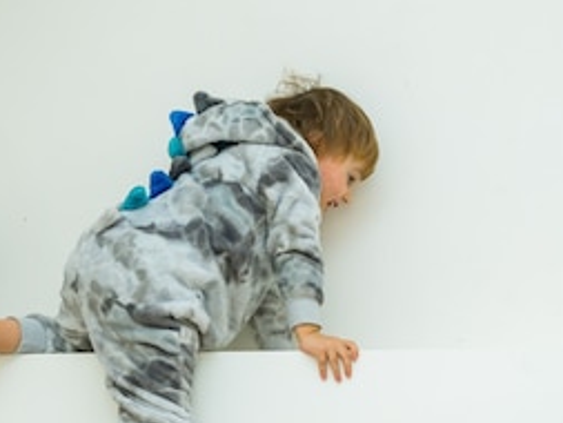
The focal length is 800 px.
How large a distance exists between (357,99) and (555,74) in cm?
35

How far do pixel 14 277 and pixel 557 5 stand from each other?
109cm

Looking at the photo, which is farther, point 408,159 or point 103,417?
point 408,159

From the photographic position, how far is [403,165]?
4.58 ft

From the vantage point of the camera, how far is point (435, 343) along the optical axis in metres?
1.35

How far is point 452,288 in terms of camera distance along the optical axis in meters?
1.35

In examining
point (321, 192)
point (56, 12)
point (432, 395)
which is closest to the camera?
point (432, 395)

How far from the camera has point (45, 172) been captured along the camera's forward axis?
1.53 metres

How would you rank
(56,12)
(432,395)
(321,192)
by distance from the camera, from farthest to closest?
1. (56,12)
2. (321,192)
3. (432,395)

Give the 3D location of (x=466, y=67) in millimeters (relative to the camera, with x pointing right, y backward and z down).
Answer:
(326, -1392, -251)

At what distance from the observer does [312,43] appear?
1453 millimetres

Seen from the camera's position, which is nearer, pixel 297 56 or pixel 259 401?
pixel 259 401

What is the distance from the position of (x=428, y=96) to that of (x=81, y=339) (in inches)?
27.9

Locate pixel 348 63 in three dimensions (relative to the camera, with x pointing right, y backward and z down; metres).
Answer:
(0.12, -1.43, -0.26)

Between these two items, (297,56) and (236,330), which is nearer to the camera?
(236,330)

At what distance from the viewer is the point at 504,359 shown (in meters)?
1.09

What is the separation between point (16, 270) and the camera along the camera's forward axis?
59.9 inches

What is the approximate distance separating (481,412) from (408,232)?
0.39 meters

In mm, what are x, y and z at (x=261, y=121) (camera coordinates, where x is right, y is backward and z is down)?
(-27, -1239, -136)

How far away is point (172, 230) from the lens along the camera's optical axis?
1171mm

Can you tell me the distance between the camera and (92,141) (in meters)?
1.52

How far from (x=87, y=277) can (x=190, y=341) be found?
0.58ft

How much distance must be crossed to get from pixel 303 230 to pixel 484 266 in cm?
37
